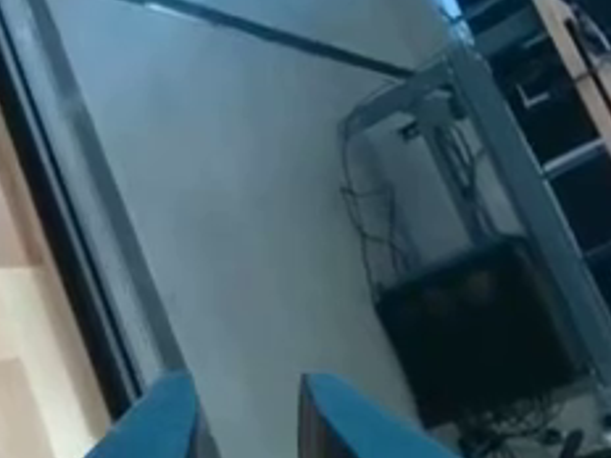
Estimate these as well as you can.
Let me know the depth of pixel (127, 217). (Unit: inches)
about 80.4 in
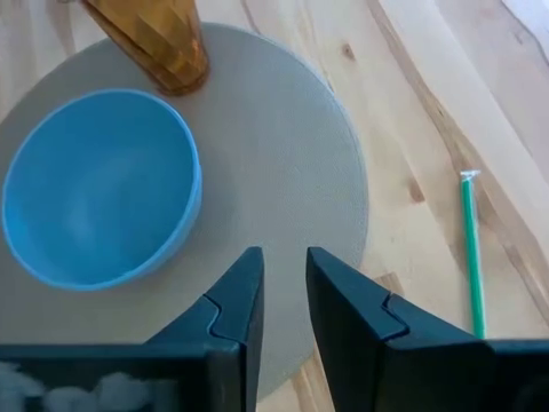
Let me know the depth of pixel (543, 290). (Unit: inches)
about 10.6 in
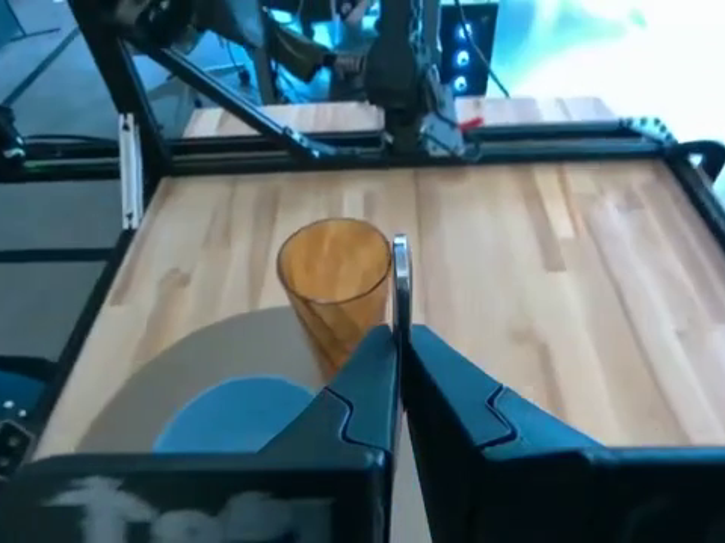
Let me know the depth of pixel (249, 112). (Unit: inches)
about 25.7 in
